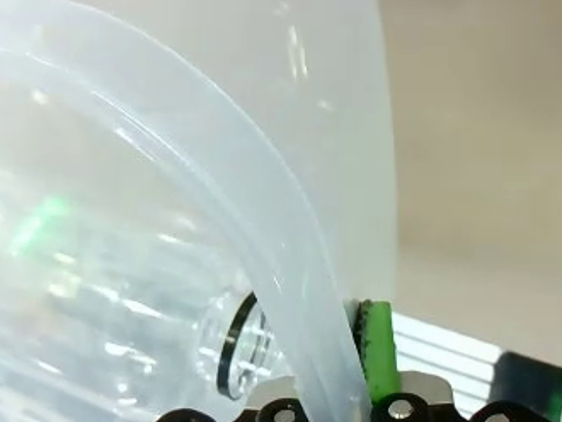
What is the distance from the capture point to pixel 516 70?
290mm

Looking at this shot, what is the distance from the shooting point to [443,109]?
0.320 metres

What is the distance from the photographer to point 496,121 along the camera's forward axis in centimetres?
31.1

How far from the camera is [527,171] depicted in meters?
0.318

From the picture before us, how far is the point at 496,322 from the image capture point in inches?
15.16

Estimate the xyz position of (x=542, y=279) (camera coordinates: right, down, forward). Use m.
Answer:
(0.158, 0.043, 0.352)

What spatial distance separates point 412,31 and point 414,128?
57mm

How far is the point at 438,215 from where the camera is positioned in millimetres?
360

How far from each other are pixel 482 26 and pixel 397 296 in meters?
0.196

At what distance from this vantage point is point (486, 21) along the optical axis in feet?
0.928

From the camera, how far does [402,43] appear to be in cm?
30.9

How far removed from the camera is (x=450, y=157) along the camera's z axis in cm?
33.5

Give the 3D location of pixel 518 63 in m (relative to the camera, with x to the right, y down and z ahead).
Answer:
(0.118, -0.074, 0.288)

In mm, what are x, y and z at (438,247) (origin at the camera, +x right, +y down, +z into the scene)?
(97, 23, 372)

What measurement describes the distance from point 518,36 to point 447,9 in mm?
38
